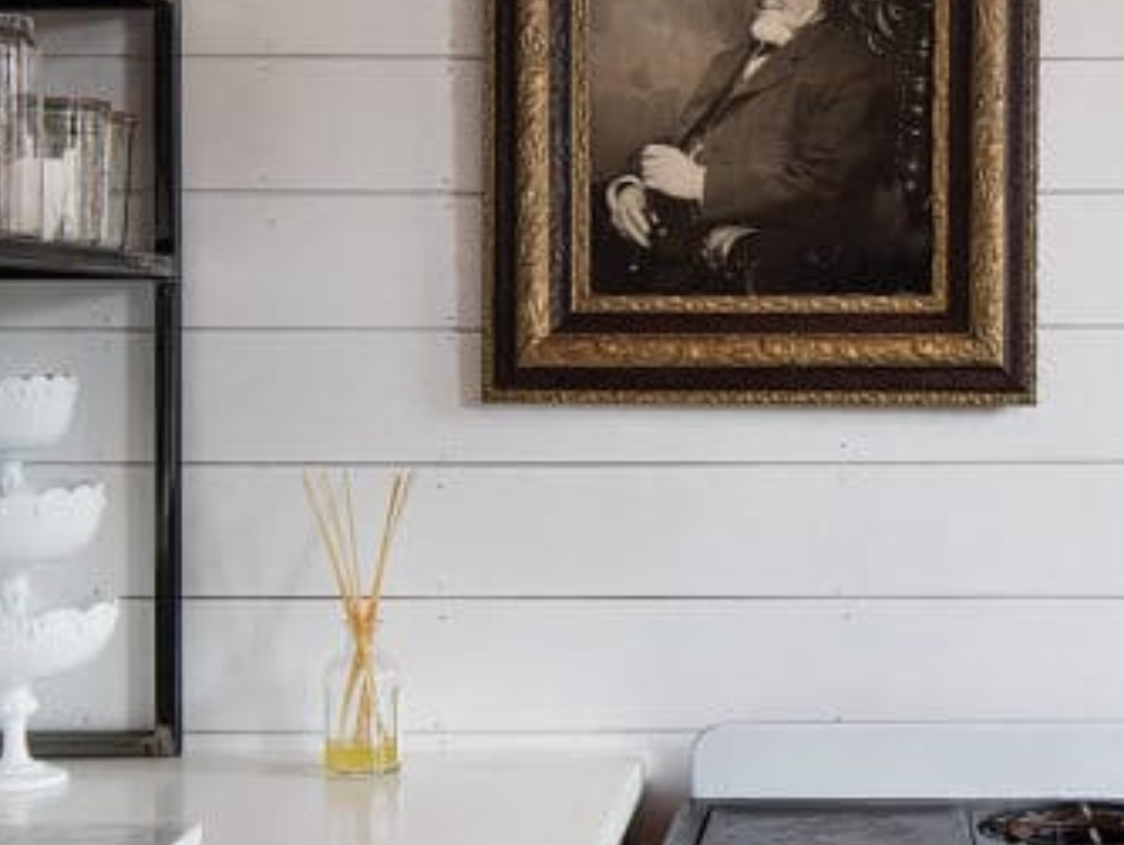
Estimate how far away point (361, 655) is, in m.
2.943
